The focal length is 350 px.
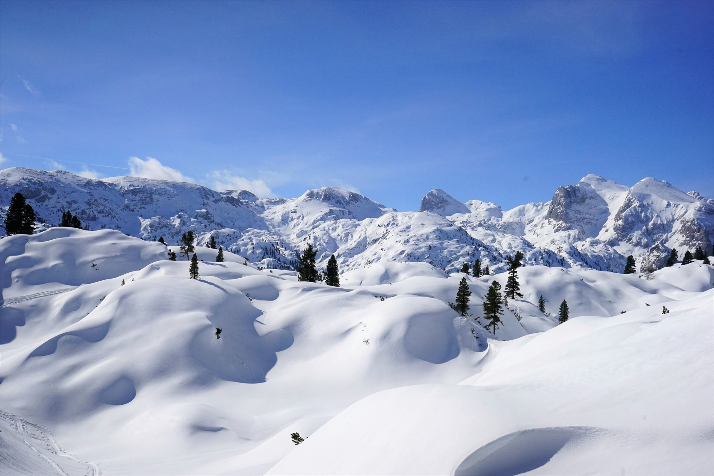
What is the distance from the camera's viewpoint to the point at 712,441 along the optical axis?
20.0ft

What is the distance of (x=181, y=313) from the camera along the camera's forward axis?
2992 centimetres

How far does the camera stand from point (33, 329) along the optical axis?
34969 millimetres

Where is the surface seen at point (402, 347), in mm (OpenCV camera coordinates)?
(3749, 8965, 28406)

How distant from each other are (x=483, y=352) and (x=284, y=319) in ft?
60.8

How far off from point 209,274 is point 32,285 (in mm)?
22032

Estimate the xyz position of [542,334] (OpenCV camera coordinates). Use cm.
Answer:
(1242, 647, 2311)

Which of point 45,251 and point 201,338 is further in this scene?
point 45,251

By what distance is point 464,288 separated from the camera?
155 feet

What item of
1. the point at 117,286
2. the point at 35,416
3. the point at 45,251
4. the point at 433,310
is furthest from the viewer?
the point at 45,251

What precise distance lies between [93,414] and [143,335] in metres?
7.07

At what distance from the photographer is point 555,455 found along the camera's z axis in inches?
252

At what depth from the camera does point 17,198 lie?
216 ft

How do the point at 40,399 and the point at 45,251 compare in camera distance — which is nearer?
the point at 40,399

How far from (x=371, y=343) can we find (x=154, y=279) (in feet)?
75.3

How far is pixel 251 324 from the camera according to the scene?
32906 mm

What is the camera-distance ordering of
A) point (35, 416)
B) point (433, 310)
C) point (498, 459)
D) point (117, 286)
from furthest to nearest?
point (117, 286) → point (433, 310) → point (35, 416) → point (498, 459)

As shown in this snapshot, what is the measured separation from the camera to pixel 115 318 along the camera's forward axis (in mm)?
28125

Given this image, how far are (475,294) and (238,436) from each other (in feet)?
179

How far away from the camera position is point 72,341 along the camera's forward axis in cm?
2538

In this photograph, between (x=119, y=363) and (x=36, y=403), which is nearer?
(x=36, y=403)

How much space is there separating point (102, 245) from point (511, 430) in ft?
219

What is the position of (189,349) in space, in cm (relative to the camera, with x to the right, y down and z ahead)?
(-1262, 838, 2602)
